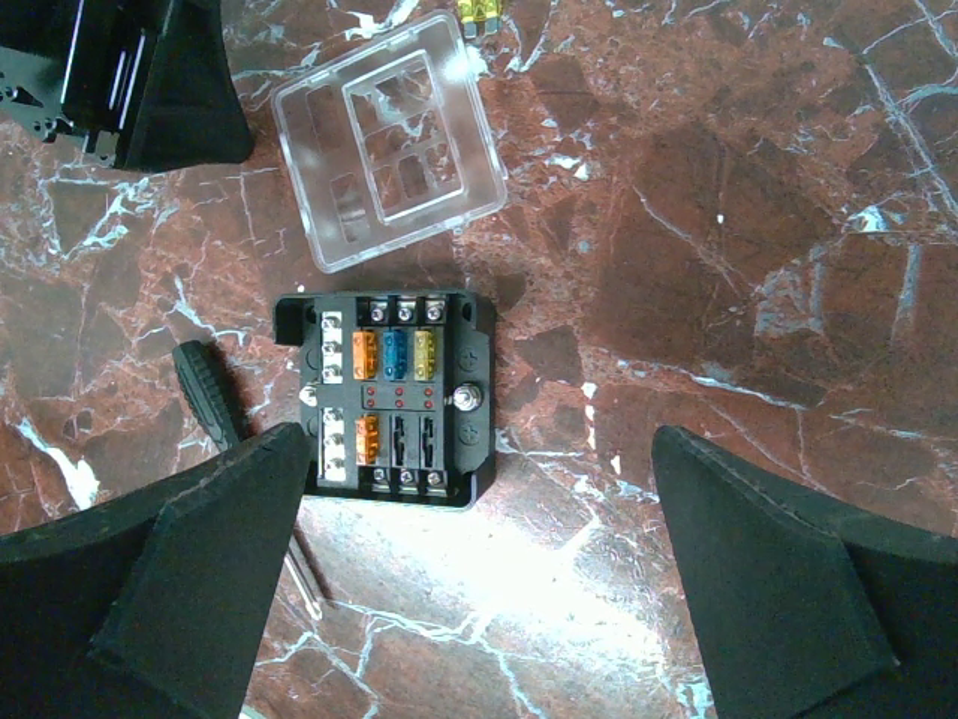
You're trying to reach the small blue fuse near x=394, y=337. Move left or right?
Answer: Left.
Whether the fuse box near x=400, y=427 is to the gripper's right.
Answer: No.
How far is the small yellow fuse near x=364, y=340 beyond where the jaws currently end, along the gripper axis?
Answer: 7.4 cm.
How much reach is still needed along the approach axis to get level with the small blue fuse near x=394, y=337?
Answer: 7.4 cm.
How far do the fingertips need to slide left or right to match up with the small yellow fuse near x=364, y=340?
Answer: Left 4.1 cm.
